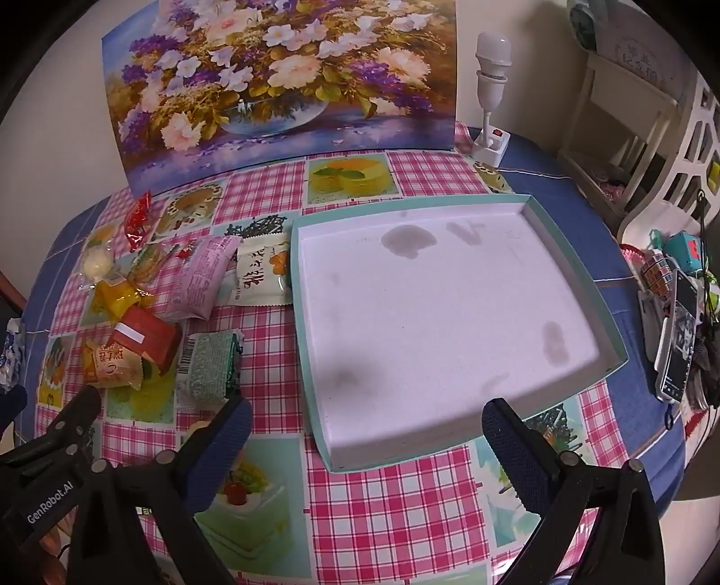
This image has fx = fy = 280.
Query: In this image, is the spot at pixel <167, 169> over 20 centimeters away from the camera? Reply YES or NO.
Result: YES
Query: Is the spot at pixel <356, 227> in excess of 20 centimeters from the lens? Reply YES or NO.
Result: YES
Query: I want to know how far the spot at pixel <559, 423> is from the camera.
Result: About 18.3 centimeters
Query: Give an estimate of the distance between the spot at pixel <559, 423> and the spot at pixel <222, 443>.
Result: About 24.6 centimeters
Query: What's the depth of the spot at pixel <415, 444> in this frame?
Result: About 18.4 centimeters
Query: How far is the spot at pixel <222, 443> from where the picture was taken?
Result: About 7.4 centimeters
